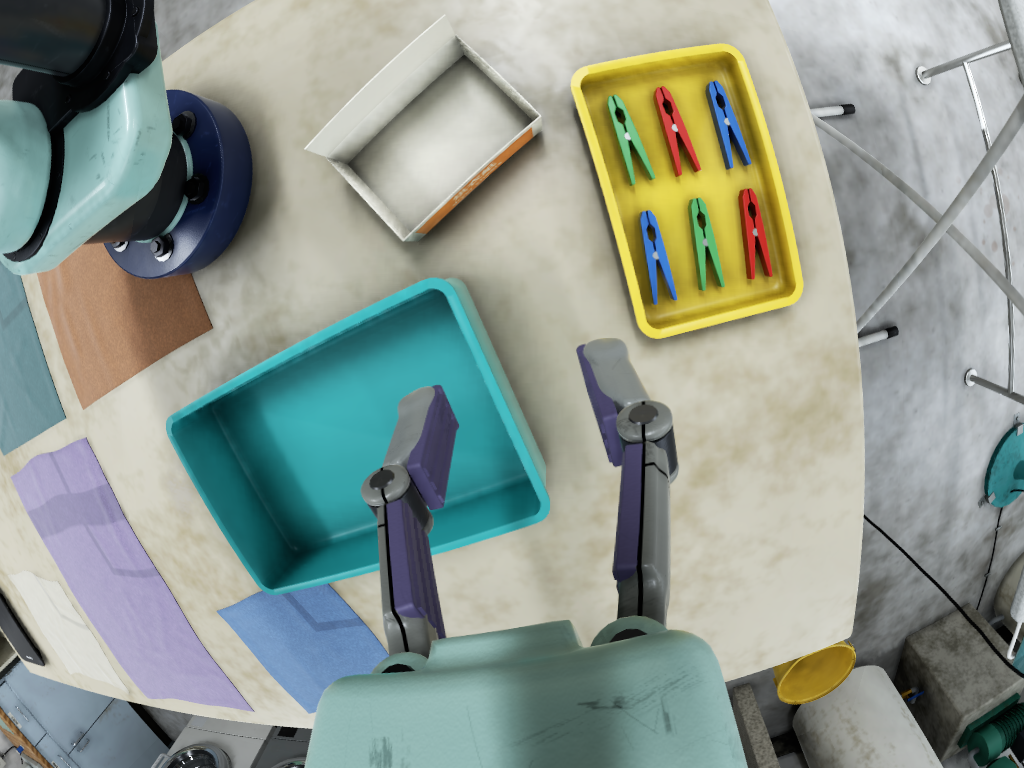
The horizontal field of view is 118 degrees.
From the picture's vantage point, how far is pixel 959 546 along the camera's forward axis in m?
1.292

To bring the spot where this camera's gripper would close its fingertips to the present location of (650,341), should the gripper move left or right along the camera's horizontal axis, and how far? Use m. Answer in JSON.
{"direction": "right", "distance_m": 0.108}

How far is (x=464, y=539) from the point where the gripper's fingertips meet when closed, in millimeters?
257

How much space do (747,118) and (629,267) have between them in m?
0.158

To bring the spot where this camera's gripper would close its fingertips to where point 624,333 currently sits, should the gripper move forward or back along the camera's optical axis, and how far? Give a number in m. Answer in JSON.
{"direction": "forward", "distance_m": 0.250}

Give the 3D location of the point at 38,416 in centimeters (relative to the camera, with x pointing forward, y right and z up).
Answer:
(45.9, -64.5, -4.4)

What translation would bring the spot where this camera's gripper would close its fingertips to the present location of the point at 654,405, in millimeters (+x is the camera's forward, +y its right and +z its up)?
(-28, 29, 4)

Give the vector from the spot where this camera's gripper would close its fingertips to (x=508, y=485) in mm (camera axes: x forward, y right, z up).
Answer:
(286, -4, -77)

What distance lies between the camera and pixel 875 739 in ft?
3.392

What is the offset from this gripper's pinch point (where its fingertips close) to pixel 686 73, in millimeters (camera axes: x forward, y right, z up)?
(187, 134, 248)

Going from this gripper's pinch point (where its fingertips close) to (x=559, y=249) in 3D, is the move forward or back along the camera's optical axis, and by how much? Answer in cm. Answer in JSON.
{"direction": "forward", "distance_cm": 23.7}

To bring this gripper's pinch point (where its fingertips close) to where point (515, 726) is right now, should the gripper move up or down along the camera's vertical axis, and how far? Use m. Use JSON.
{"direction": "down", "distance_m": 0.029}

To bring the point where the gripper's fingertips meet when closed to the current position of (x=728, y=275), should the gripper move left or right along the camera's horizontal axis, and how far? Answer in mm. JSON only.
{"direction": "right", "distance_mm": 168}

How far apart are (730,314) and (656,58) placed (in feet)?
0.652

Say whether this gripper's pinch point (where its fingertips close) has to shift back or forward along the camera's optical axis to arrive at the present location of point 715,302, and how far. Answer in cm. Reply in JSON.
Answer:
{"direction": "forward", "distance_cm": 23.4}

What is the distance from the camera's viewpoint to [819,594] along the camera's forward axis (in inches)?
17.14

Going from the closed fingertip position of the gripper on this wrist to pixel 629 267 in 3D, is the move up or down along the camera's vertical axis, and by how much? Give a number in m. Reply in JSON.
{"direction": "up", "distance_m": 0.091}

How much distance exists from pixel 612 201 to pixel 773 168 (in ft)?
0.423

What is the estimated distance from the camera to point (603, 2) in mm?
308

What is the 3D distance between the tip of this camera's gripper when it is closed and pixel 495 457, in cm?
28.9
